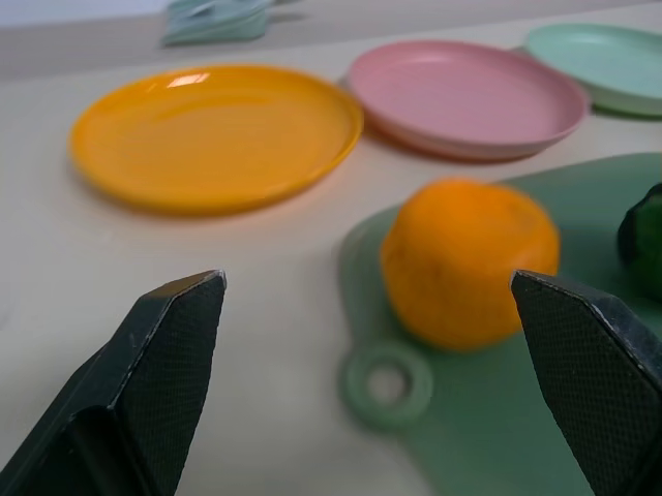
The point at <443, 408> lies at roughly 160mm from the camera.
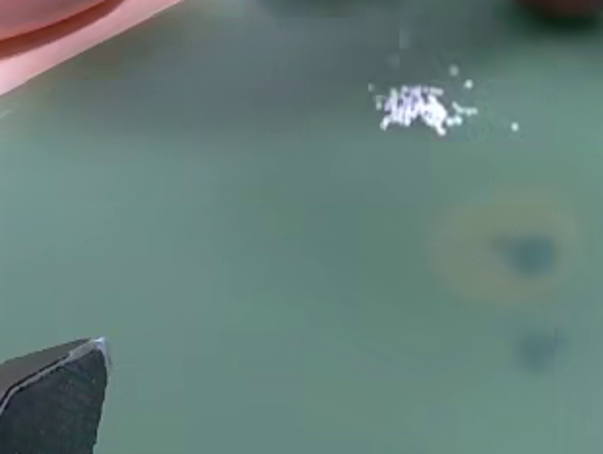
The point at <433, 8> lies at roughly 281mm from the camera.
